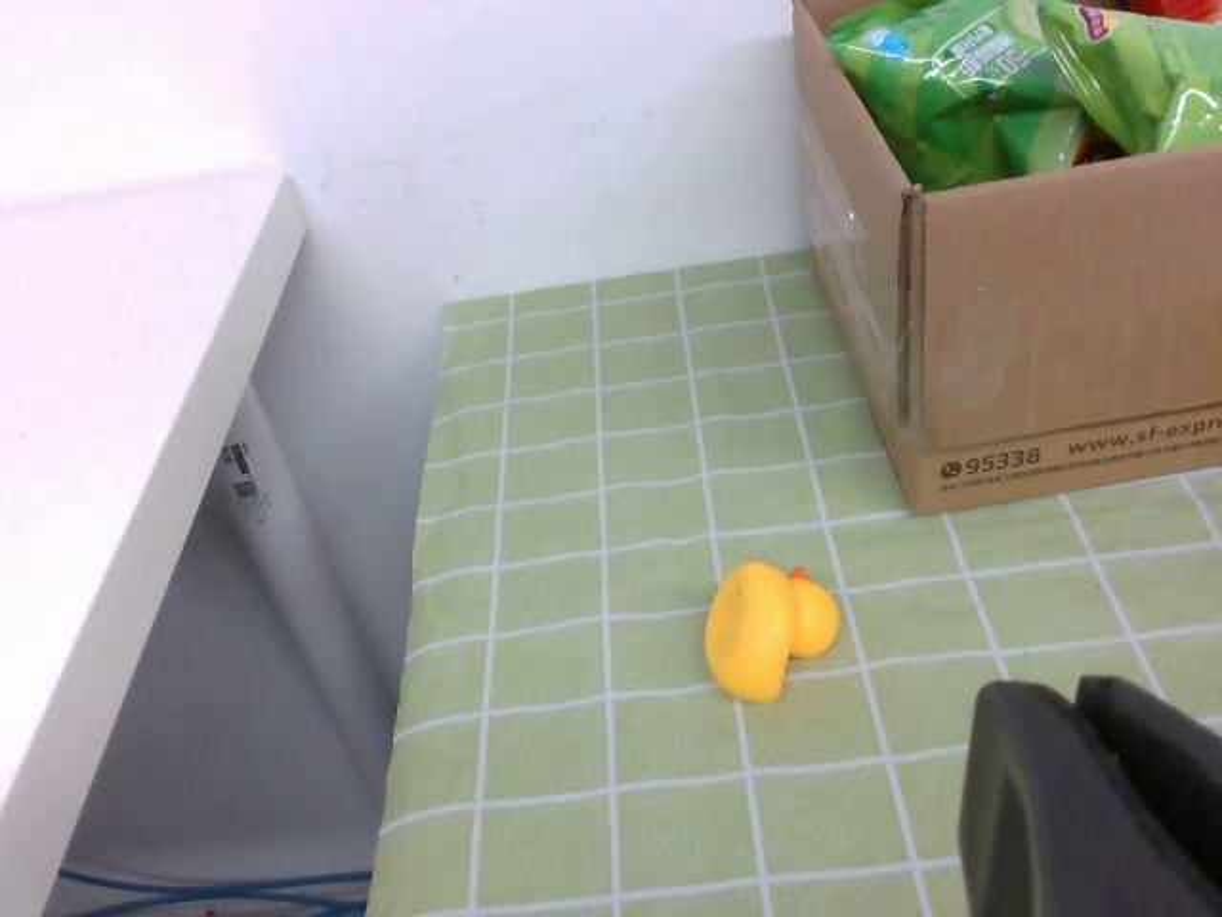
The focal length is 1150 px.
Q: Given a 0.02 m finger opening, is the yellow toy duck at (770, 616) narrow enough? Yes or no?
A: no
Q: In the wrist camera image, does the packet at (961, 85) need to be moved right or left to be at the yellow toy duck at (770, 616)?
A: left
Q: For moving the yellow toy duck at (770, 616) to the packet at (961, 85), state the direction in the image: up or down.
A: up
